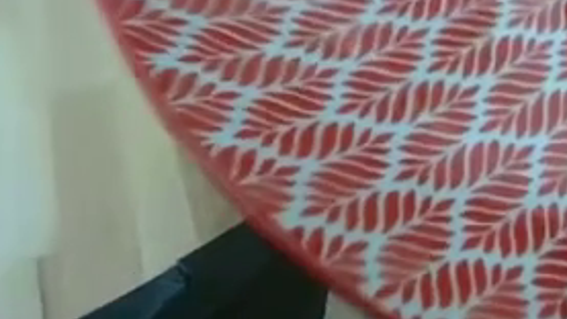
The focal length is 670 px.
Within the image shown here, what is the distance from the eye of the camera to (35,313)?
429 mm

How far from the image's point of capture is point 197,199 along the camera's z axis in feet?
1.42

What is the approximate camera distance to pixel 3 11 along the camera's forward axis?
487 millimetres

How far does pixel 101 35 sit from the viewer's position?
1.545 ft

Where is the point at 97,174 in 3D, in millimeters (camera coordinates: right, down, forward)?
(-110, 8, 446)

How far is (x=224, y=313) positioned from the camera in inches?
2.68

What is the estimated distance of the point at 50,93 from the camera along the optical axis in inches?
18.32

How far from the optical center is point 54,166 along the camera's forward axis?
451 millimetres

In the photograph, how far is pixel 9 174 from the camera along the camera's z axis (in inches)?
17.90

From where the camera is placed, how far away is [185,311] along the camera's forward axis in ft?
0.23

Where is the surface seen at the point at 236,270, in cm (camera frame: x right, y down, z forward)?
(-0.5, 1.2, 7.7)
